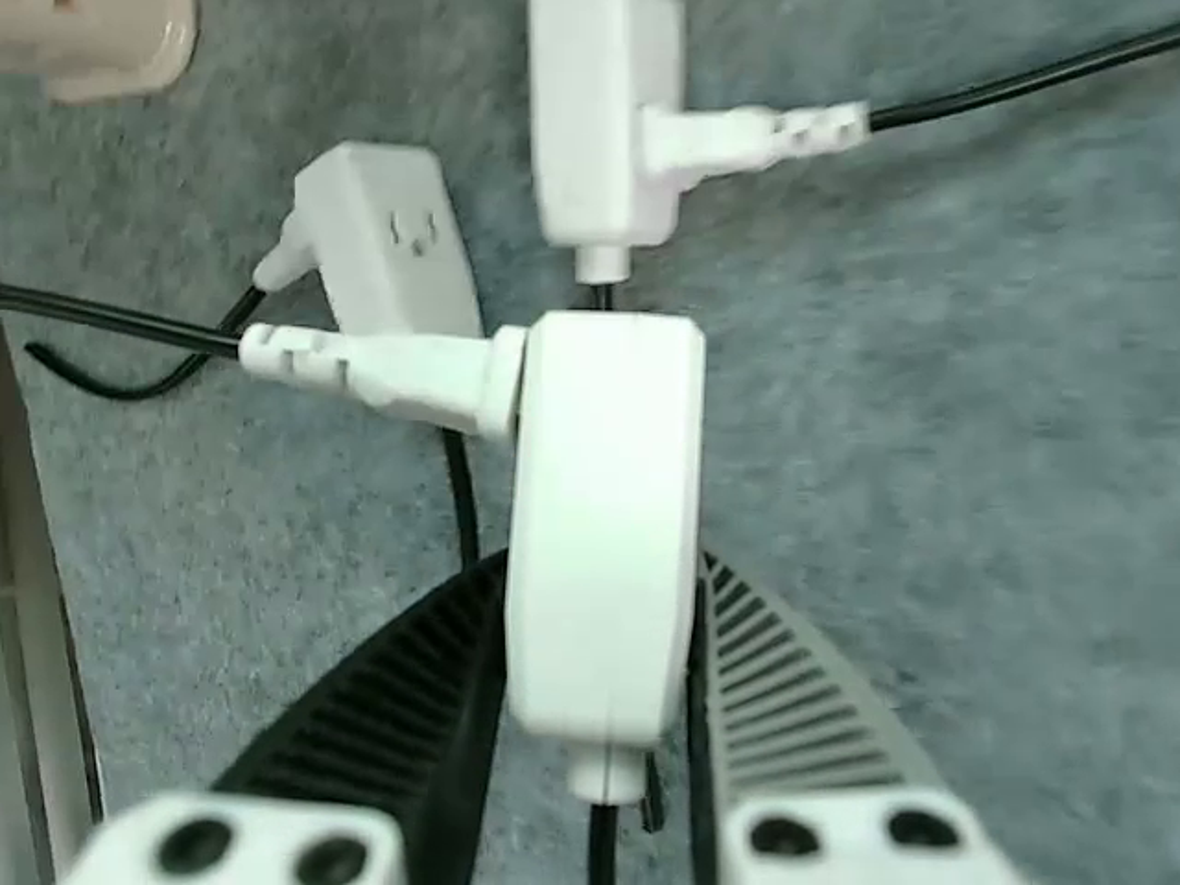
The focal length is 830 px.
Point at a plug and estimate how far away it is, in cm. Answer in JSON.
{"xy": [371, 220], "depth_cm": 17.0}
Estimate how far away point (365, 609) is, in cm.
22.5
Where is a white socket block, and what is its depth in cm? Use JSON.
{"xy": [93, 47], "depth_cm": 21.1}
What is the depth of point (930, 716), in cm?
16.3
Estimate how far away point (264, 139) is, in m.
0.216
